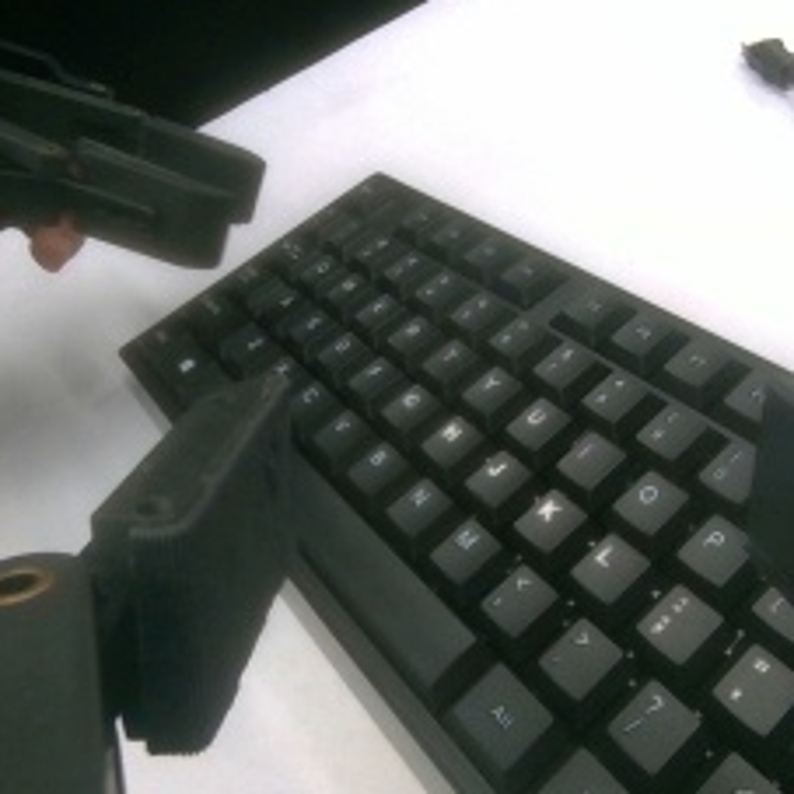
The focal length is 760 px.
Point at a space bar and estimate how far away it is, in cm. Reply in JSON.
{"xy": [414, 627], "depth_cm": 17.2}
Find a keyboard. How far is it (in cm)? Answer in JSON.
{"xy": [554, 610], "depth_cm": 16.6}
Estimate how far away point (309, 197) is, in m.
0.36
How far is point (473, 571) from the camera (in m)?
0.18
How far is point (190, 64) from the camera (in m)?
0.48
